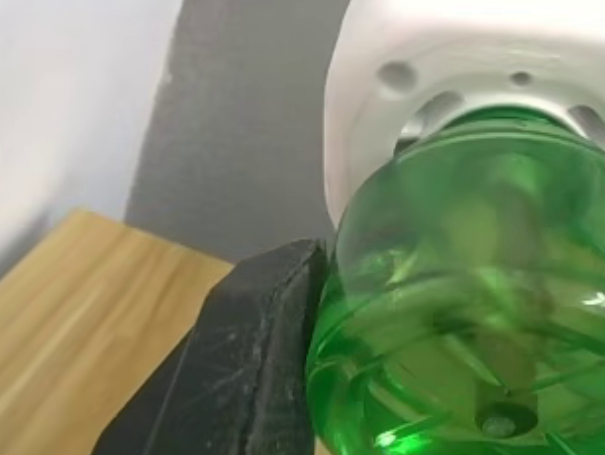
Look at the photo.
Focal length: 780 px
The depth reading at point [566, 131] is 8.8 cm.
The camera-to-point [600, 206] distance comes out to 8.2 cm.
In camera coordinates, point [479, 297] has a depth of 7.5 cm.
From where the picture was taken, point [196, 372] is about 7.2 cm away.
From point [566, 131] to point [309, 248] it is 3.3 cm.
